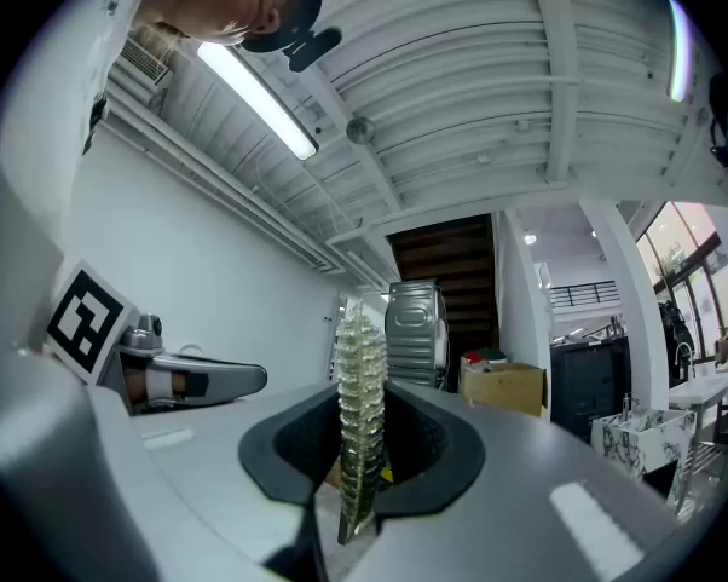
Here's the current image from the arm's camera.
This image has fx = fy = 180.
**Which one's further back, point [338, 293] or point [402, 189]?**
point [338, 293]

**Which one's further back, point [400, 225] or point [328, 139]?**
point [400, 225]

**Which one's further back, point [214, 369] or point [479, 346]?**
point [479, 346]

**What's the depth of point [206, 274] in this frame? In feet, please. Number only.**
5.4

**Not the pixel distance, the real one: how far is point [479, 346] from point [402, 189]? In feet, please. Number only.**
8.5

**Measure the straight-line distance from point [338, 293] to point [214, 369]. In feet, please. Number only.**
10.8

